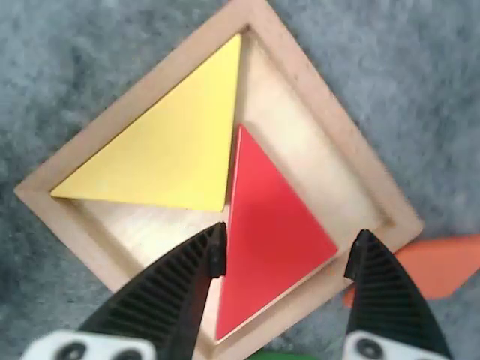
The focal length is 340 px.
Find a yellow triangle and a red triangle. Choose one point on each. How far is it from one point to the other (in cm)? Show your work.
Yellow triangle: pixel (165, 157), depth ≈ 13.8 cm
Red triangle: pixel (270, 233), depth ≈ 15.3 cm
Offset in the image plane ≈ 5.5 cm
Depth offset = 15.3 - 13.8 = 1.5 cm
Distance = √(offset in the image plane² + depth offset²) = √(5.5² + 1.5²) = 5.7 cm
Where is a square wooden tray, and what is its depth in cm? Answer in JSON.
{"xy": [315, 97], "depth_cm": 14.2}
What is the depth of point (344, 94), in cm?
14.4
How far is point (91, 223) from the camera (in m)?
0.149
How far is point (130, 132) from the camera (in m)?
0.136
